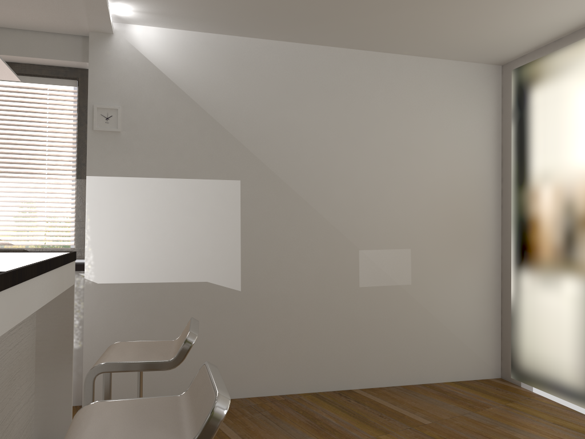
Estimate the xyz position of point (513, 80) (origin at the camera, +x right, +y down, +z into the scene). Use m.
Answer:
(1.88, -1.18, 4.31)

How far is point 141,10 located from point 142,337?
228cm

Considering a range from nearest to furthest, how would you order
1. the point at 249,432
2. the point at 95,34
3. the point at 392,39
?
the point at 249,432
the point at 95,34
the point at 392,39

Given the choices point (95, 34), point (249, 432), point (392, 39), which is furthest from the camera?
point (392, 39)

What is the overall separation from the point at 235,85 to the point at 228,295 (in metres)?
1.60

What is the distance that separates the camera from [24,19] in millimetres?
3387

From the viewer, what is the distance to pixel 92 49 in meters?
3.60

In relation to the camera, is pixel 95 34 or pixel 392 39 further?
pixel 392 39

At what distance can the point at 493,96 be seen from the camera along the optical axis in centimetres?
447

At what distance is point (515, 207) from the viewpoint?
4269mm

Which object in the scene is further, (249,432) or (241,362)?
(241,362)

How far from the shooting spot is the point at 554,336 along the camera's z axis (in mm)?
3827

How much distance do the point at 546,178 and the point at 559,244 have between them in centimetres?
52

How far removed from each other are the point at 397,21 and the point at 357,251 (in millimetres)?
1752

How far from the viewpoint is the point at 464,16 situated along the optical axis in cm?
347

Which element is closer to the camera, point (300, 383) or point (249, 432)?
point (249, 432)

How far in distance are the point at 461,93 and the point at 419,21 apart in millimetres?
1043

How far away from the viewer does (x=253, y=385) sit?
3.86 metres

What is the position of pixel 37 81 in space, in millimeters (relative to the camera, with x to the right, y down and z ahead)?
(-1890, -1024, 3761)

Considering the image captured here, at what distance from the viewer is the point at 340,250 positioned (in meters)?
4.06

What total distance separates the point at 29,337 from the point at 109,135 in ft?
4.89

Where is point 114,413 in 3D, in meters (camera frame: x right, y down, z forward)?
(-0.52, 0.56, 1.47)

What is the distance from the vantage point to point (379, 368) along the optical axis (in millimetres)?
4135
